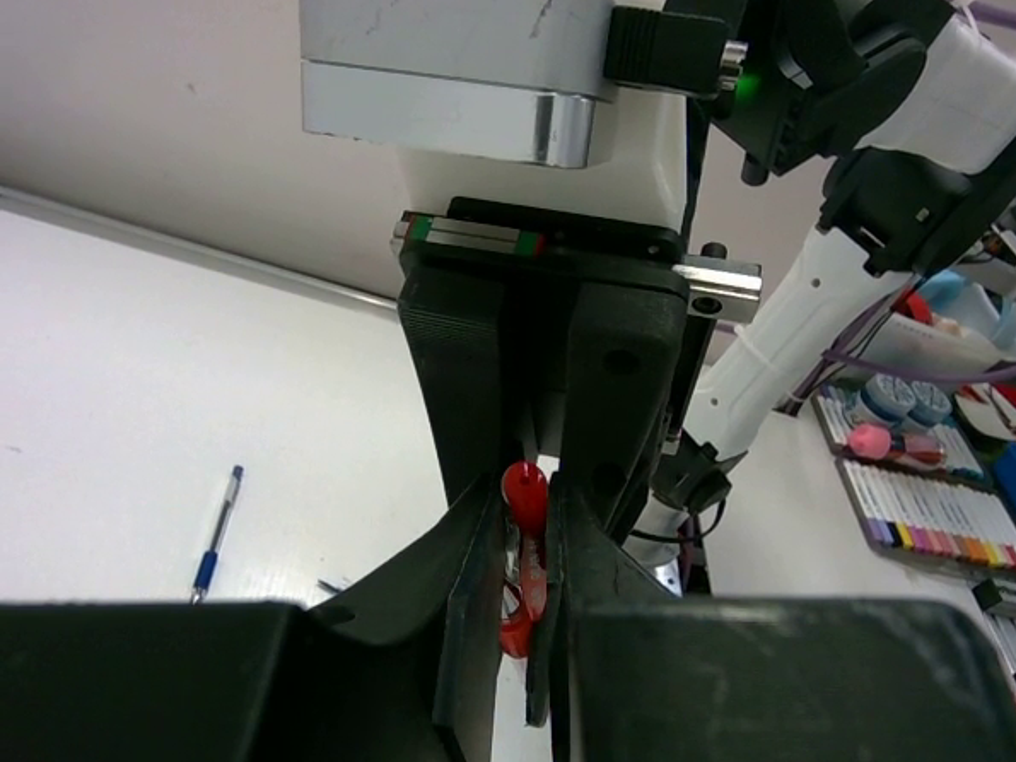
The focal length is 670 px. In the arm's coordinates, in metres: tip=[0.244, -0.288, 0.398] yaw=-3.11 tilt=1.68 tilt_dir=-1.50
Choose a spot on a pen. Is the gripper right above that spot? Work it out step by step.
Pen: at (207, 569)
Going straight down, the gripper lands at: (522, 492)
Error right in the picture ≈ -0.148 m
Error up in the picture ≈ 0.185 m (measured in the arm's xy plane; from this camera angle, the point appears below the landing spot)
Picture right, in the arm's axes = (cos(yaw), sin(yaw)) = (cos(-3.11), sin(-3.11)) = (-1.000, -0.032)
Picture up, in the arm's axes = (-sin(yaw), cos(yaw)) = (0.032, -1.000)
Move = error right × picture right + error up × picture up = -0.148 × (-1.000, -0.032) + 0.185 × (0.032, -1.000) = (0.154, -0.180) m
Goal = tip + move = (0.244, -0.288) + (0.154, -0.180) = (0.398, -0.468) m
Length of the move = √(0.154² + (-0.180)²) = 0.237 m
Lined up (within 0.02 m)? 0.237 ≥ 0.02, so no
